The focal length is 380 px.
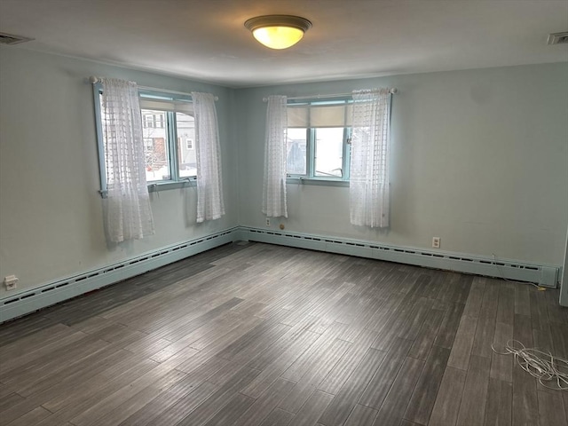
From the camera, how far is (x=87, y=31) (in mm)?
2654

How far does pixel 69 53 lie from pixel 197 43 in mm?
1277

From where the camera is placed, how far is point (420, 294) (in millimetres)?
3803

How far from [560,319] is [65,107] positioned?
15.6 feet

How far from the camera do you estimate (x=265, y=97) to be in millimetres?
5363

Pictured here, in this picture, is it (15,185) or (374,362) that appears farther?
(15,185)

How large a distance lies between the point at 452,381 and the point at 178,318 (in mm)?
2175

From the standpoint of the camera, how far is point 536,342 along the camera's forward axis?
287 cm

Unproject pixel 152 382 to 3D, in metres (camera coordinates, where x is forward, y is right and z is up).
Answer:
(2.38, -0.83, -1.07)

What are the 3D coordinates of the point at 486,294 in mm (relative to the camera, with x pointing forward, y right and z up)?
(3787, 2033, -814)

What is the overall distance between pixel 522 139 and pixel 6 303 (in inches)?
201

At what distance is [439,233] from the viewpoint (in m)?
4.46

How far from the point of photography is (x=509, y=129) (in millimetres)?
3963

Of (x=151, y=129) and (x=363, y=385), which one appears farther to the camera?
(x=151, y=129)

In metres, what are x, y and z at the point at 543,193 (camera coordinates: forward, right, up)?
(3.90, 2.68, 0.20)

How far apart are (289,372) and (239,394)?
0.38m

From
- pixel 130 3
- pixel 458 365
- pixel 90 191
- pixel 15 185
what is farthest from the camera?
pixel 90 191

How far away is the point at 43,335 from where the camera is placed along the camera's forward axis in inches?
117

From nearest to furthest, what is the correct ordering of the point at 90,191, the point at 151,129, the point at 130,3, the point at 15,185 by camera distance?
the point at 130,3
the point at 15,185
the point at 90,191
the point at 151,129

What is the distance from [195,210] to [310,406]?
3.36 metres

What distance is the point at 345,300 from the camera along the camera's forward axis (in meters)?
3.66

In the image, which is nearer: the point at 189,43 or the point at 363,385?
the point at 363,385

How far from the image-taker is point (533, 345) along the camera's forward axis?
2.82 metres
